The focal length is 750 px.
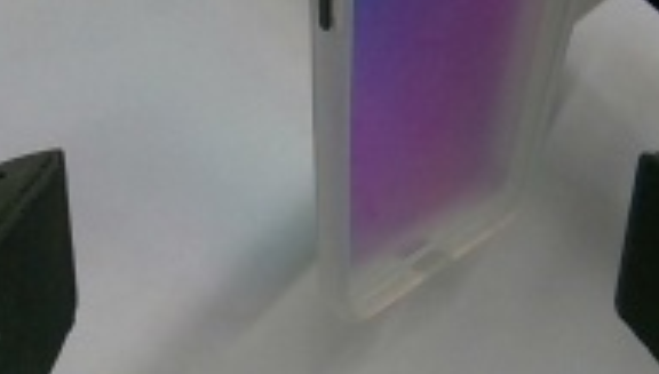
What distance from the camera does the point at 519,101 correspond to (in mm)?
203

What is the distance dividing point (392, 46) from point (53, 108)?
4.72 inches

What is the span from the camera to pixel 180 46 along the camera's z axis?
0.871ft

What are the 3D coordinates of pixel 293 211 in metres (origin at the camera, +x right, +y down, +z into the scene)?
(-0.013, 0.008, 0.253)

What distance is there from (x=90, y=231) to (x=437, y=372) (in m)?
0.12

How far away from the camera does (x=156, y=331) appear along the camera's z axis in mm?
204

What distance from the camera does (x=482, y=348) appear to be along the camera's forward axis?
26.5 cm

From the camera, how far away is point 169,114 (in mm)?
247

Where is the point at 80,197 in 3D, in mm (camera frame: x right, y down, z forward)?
(-73, 3, 213)

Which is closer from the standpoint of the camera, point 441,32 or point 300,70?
point 441,32

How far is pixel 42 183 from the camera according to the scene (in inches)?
3.38

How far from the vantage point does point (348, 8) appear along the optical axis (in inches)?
5.41

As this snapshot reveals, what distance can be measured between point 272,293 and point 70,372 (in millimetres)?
68

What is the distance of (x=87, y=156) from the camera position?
22.2cm

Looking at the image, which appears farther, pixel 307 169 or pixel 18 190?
pixel 307 169

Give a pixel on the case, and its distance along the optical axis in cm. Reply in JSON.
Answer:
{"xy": [437, 15], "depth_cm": 16.0}

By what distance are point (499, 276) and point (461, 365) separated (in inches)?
1.84

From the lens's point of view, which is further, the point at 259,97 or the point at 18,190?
the point at 259,97
